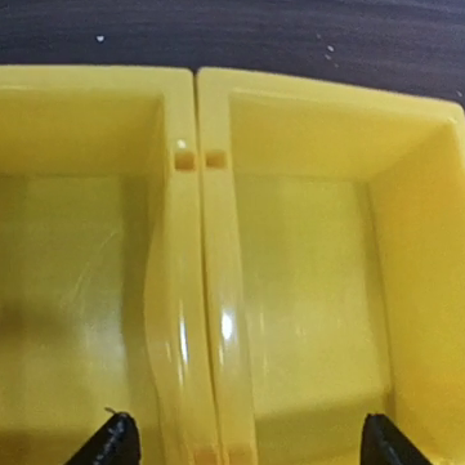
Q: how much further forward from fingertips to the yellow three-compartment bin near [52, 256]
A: Roughly 3.7 in
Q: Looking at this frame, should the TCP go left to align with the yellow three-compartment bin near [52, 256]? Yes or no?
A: Yes
